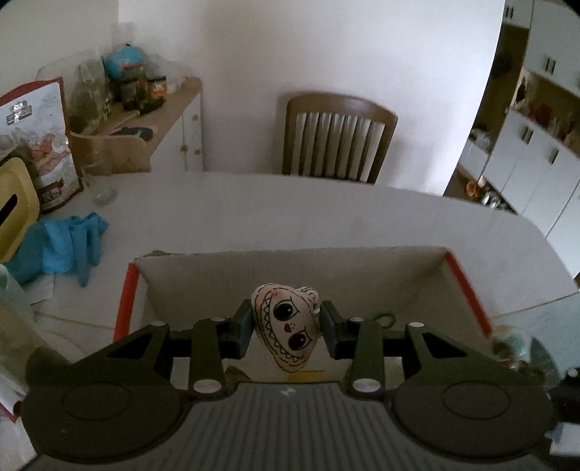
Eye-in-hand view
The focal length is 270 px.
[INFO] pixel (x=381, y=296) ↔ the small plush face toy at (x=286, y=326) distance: 0.155 m.
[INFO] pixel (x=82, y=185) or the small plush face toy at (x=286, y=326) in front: The small plush face toy at (x=286, y=326).
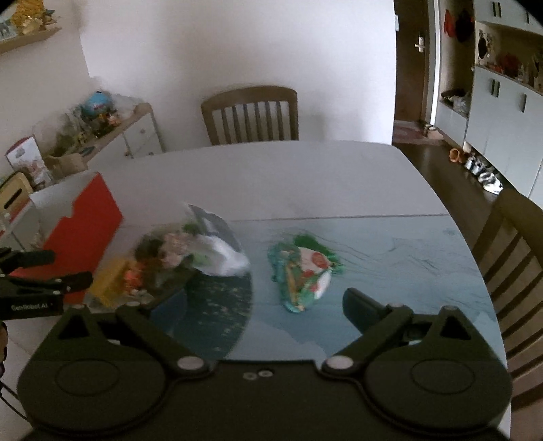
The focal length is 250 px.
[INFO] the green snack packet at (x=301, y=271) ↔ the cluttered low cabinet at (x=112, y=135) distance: 1.061 m.
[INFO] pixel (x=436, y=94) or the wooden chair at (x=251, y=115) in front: The wooden chair at (x=251, y=115).
